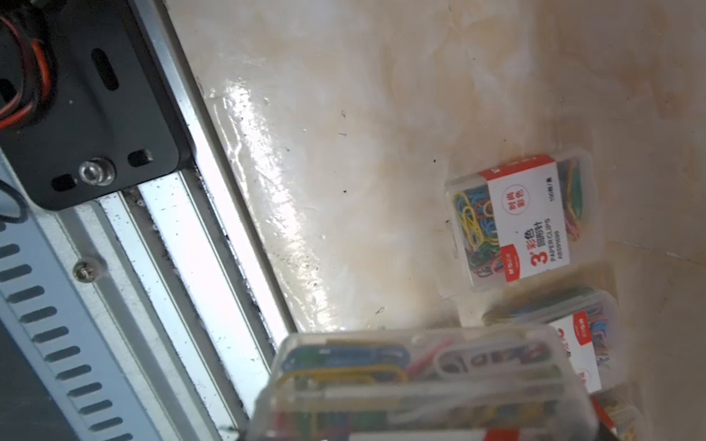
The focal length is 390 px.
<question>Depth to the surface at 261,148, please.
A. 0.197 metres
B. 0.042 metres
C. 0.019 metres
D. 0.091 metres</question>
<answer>A. 0.197 metres</answer>
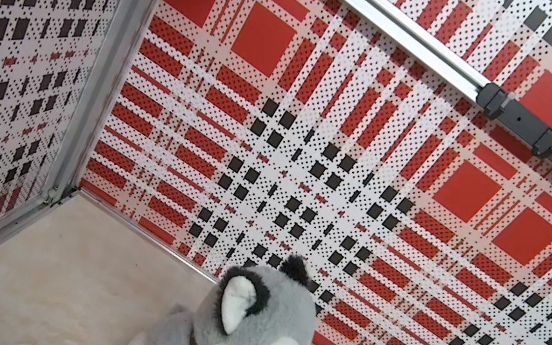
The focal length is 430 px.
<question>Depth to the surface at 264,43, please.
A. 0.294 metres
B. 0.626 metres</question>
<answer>B. 0.626 metres</answer>
